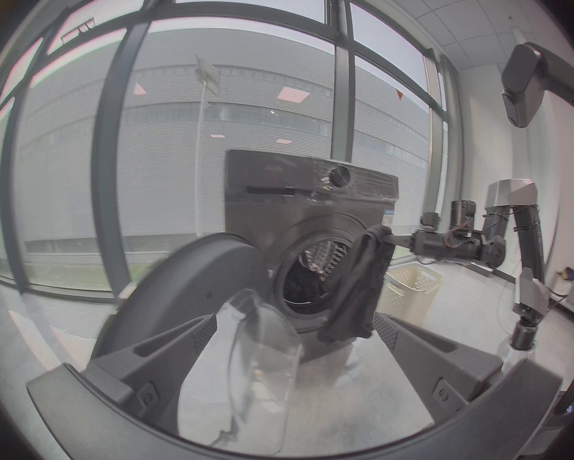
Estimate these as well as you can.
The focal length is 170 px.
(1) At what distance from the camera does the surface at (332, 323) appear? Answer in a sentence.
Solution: The image puts the surface at (332, 323) at a depth of 37.8 cm.
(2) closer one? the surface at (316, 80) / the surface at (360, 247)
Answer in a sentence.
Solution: Between the surface at (316, 80) and the surface at (360, 247), the one that comes first in depth is the surface at (360, 247).
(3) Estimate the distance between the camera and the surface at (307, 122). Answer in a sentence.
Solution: The depth at the surface at (307, 122) is 102.9 cm.
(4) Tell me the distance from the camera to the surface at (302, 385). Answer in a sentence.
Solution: The surface at (302, 385) appears at a camera distance of 53.5 cm.
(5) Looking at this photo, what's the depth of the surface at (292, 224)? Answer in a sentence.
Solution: The distance from the camera to the surface at (292, 224) is 43.2 cm.
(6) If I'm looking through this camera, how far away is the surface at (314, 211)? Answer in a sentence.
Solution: The surface at (314, 211) appears at a camera distance of 44.3 cm.
